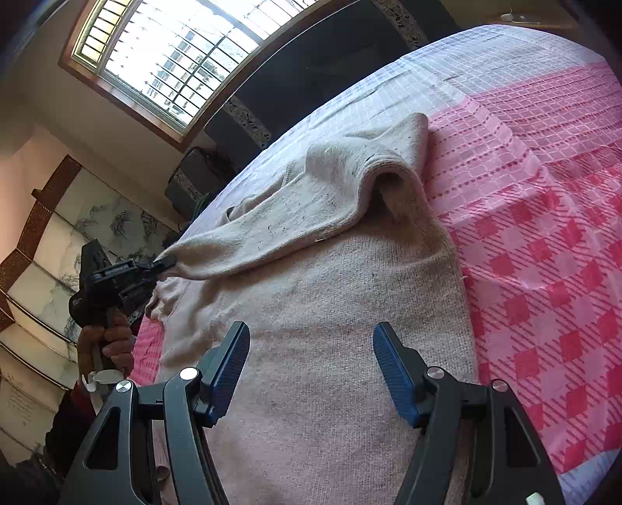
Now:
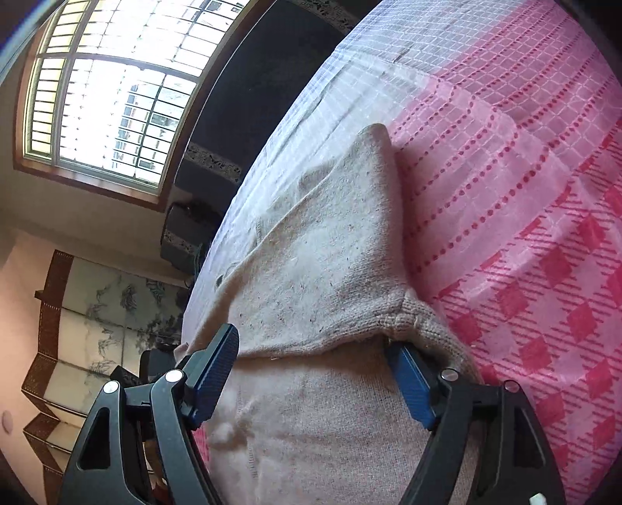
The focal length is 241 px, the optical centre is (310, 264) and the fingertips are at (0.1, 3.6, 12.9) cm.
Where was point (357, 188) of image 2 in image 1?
[398, 145]
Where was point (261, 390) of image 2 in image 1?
[248, 293]
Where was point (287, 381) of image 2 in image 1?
[280, 281]
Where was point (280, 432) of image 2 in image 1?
[256, 330]
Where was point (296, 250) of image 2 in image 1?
[327, 180]
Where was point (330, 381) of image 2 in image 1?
[326, 277]
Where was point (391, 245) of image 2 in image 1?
[416, 178]
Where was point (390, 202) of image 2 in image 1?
[419, 157]
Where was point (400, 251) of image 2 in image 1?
[421, 184]
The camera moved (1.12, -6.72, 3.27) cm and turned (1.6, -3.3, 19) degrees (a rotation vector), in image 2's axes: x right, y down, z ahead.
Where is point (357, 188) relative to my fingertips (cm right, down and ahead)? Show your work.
Match in image 1: (398, 145)
Lens distortion: too large to triangulate
Depth ≈ 14.9 cm
Right of the camera ≈ 3.1 cm
Down from the camera ≈ -4.9 cm
From the fingertips = (right, down, depth) - fingertips = (3.1, -4.9, 14.9) - (0.1, 3.6, 12.9) = (3.0, -8.5, 2.0) cm
Would closing now pinch that exact spot? no
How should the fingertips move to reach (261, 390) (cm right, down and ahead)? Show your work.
Match in image 1: (248, 293)
Lens distortion: too large to triangulate
Depth ≈ 20.2 cm
Right of the camera ≈ -4.6 cm
Down from the camera ≈ 11.9 cm
From the fingertips = (right, down, depth) - fingertips = (-4.6, 11.9, 20.2) - (0.1, 3.6, 12.9) = (-4.7, 8.3, 7.3) cm
Would closing now pinch that exact spot? no
